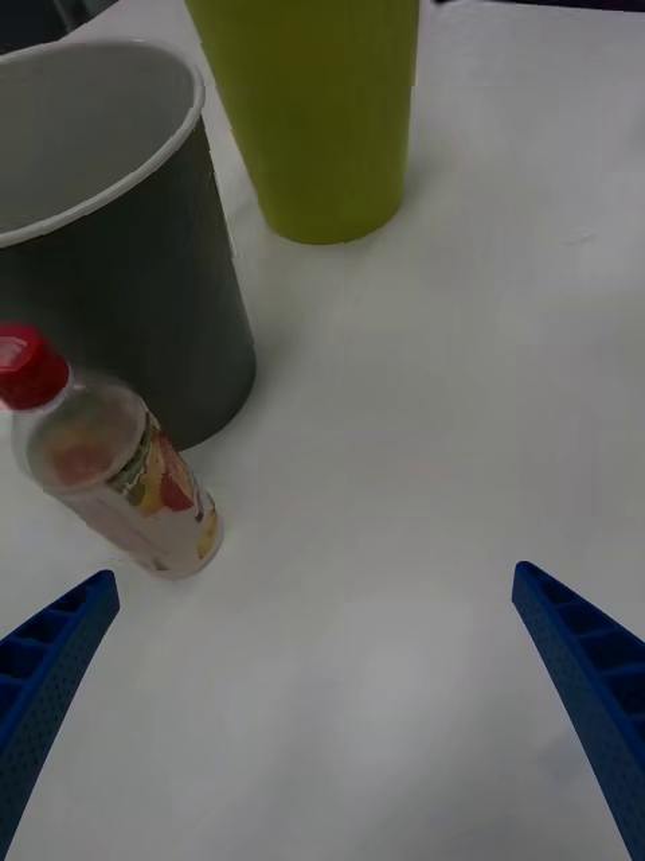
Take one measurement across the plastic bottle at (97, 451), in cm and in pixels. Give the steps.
Physical size ≈ 6.5 cm
Endpoints: (60, 500), (140, 398)
Apparent size = √((140 − 60)² + (500 − 398)²) = 130 px
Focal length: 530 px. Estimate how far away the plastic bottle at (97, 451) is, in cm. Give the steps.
Depth = focal length × physical size / apparent size = 530 × 6.5 / 130 = 26.5 cm
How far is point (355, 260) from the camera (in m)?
0.523
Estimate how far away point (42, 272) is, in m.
0.252
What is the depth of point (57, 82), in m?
0.347
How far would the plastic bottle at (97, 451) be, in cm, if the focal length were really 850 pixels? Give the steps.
Depth = focal length × physical size / apparent size = 850 × 6.5 / 130 = 42.5 cm
